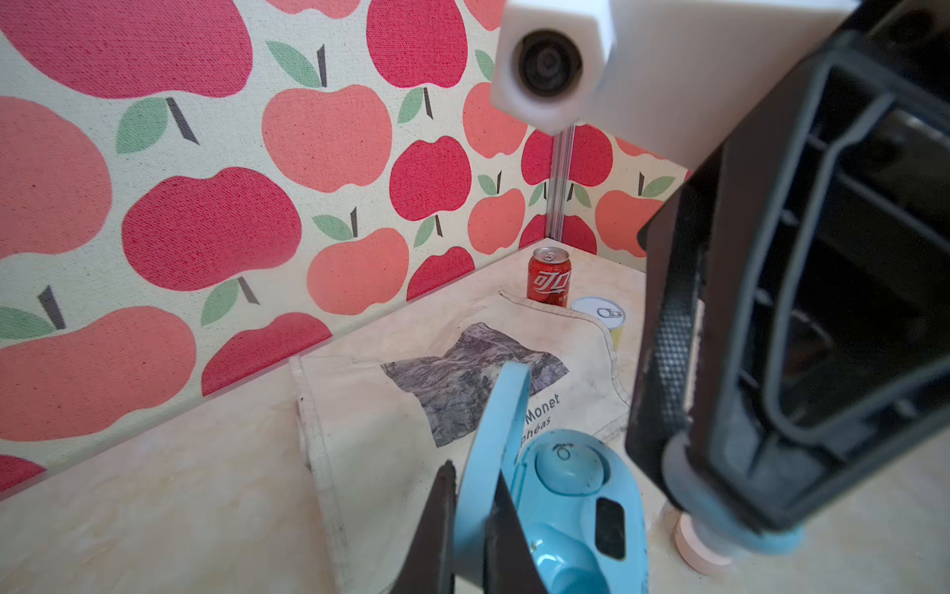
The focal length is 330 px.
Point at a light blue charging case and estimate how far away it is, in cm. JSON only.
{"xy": [572, 483], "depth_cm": 9.7}
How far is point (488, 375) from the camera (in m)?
0.347
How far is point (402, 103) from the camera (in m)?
0.538
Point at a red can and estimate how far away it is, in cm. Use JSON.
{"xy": [549, 267], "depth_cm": 49.0}
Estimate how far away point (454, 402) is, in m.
0.321
